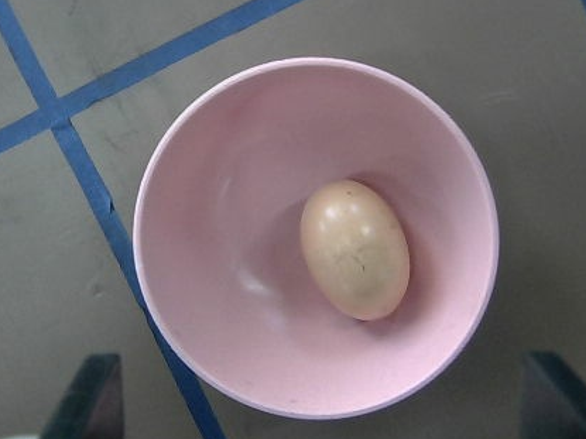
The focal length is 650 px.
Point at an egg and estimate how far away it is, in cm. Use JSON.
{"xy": [355, 247], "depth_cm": 25.7}
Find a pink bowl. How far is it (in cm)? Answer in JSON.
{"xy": [293, 124], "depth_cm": 28.6}
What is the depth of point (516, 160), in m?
0.290
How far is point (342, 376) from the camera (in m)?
0.258
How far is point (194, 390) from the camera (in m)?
0.304
